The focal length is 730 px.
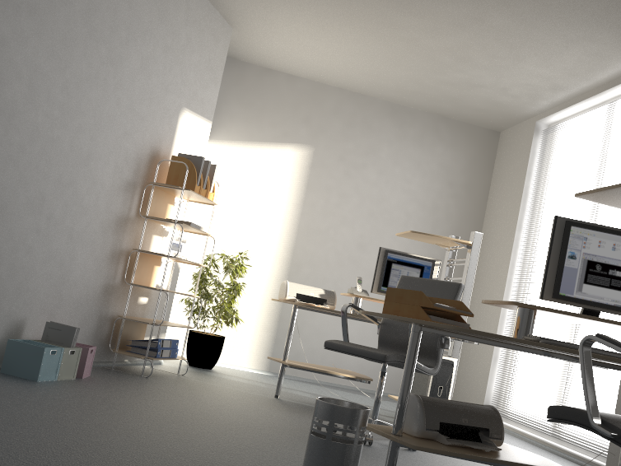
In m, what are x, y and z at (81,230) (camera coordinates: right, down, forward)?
(-1.51, -0.02, 4.87)

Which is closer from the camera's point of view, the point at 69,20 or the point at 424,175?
the point at 69,20

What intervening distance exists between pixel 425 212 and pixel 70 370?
4.29m

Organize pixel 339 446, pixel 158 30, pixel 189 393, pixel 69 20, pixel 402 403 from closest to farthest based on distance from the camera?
pixel 339 446 < pixel 402 403 < pixel 69 20 < pixel 189 393 < pixel 158 30

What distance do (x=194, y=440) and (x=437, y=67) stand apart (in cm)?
423

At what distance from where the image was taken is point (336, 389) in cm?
709

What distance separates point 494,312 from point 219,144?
315 cm

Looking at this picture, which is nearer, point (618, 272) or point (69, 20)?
point (618, 272)

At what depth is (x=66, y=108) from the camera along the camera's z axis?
454 cm

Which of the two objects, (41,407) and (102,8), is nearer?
(41,407)

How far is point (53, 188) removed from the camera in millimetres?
4543

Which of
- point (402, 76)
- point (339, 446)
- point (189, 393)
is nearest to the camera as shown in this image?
point (339, 446)

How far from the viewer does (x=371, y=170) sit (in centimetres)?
754

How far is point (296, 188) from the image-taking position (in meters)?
7.38

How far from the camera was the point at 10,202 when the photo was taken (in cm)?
420

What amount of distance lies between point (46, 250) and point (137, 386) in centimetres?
102

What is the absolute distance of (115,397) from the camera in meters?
4.10

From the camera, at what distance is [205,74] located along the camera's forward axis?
620cm

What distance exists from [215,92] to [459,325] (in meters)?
4.13

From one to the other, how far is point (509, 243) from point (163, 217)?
3.33m

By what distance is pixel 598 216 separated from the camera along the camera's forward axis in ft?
18.8

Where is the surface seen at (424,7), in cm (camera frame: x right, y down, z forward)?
(82, -162, 531)

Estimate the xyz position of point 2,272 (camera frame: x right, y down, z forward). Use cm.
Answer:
(-175, 22, 423)
